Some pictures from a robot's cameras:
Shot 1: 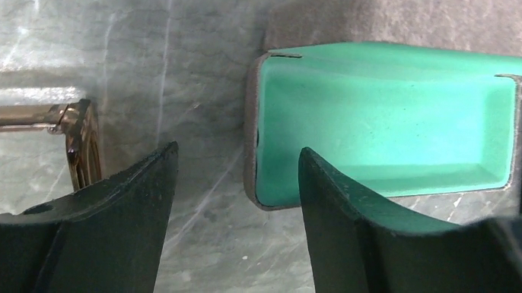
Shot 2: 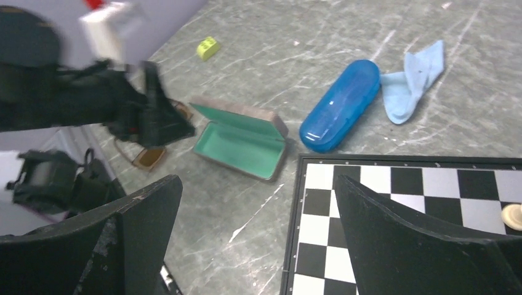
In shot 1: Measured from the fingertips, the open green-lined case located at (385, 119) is 8.5 cm away.
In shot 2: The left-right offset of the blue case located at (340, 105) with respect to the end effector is 11.1 cm to the right.
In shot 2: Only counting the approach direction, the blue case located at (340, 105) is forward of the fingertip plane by 21.0 cm.
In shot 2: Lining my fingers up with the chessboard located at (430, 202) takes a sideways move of 19.5 cm to the right.
